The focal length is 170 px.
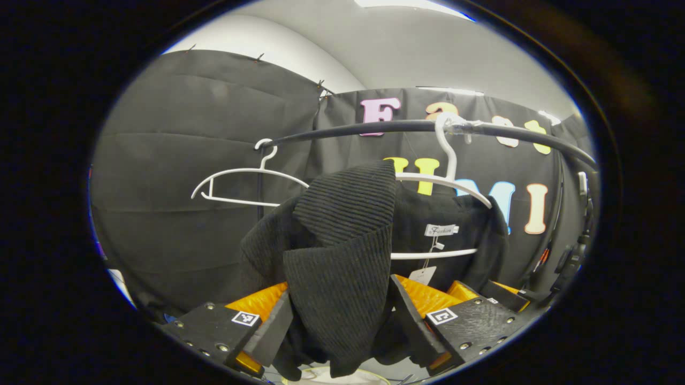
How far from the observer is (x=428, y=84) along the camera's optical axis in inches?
84.11

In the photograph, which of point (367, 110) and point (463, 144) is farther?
point (367, 110)

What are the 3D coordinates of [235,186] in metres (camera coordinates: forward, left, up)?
(0.772, 0.556, 0.052)

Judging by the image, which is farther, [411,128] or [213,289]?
[213,289]

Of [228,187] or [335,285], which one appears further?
[228,187]

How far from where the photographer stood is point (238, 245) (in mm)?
801

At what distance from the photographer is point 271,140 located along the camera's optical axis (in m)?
0.407

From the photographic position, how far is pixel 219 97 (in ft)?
1.965

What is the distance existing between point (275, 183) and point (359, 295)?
3.249ft

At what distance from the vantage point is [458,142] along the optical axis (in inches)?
30.81

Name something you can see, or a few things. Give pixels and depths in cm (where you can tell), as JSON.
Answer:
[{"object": "black rail", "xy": [374, 128], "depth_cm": 24.3}, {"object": "black garment", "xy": [342, 251], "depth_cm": 10.0}, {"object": "bare hanger", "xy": [240, 184]}]

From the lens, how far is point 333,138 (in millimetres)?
1136

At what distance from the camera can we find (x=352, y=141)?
3.622 feet

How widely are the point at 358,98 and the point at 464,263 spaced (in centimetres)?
134.8

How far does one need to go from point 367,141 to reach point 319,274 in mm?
1091

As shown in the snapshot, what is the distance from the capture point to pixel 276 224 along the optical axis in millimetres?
140

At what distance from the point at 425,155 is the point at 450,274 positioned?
2.903ft

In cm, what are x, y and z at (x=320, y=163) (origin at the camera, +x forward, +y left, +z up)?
(113.7, 14.7, 24.1)
